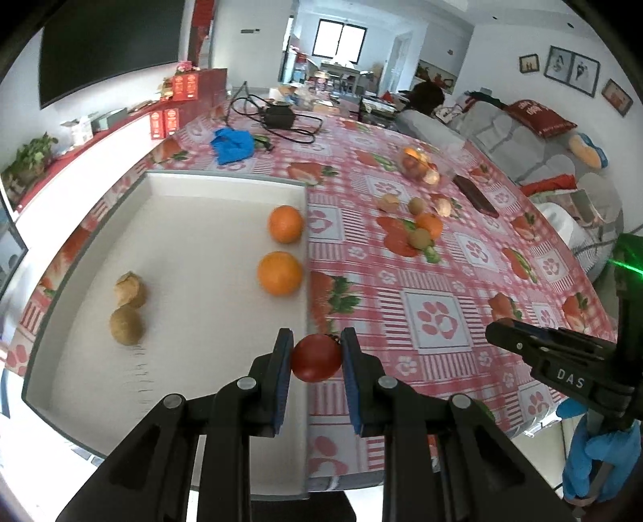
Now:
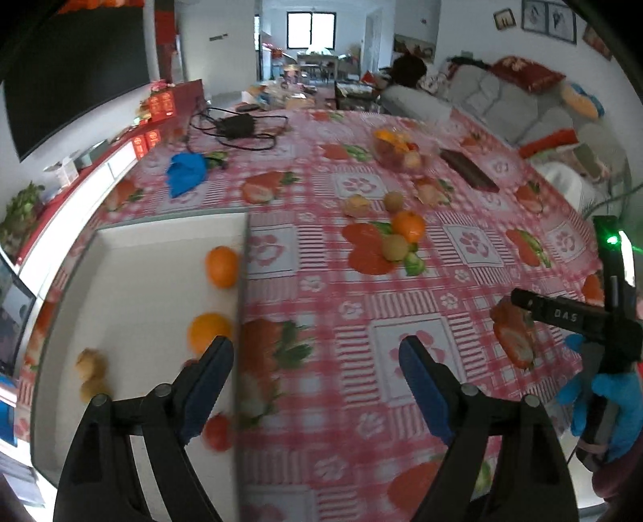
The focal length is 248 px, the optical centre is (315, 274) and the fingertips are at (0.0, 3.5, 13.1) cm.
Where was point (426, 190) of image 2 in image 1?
[441, 203]
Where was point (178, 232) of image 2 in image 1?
[237, 190]
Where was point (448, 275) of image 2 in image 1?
[457, 268]
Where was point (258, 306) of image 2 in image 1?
[313, 261]
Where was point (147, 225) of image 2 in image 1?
[205, 177]
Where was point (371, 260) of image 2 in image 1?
[400, 245]
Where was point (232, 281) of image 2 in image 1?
[298, 236]
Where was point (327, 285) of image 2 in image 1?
[368, 256]
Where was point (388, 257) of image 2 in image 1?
[413, 245]
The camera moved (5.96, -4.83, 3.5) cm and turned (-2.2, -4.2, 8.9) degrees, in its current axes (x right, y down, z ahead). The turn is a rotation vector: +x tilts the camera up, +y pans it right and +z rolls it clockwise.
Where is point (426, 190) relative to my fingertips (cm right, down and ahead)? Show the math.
Match in image 1: (441, 203)
Lens distortion: too large to triangulate
Estimated depth ≈ 29.3 cm
Right of the camera ≈ 14.8 cm
Down from the camera ≈ -11.2 cm
Offset = (right, down, depth) − fingertips = (14.8, -11.2, 29.3) − (0.0, 3.5, 13.1) = (14.8, -14.7, 16.2) cm
Would closing now pinch that exact spot? no
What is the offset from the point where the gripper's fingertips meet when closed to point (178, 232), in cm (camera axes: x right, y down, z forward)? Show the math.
Match in image 1: (237, 190)
Lens distortion: too large to triangulate
Estimated depth ≈ 23.8 cm
Right of the camera ≈ -14.9 cm
Down from the camera ≈ -4.5 cm
Offset = (right, down, depth) − fingertips = (-14.9, -4.5, 23.8) − (0.0, 3.5, 13.1) = (-14.9, -8.0, 10.7) cm
Would closing now pinch that exact spot? no
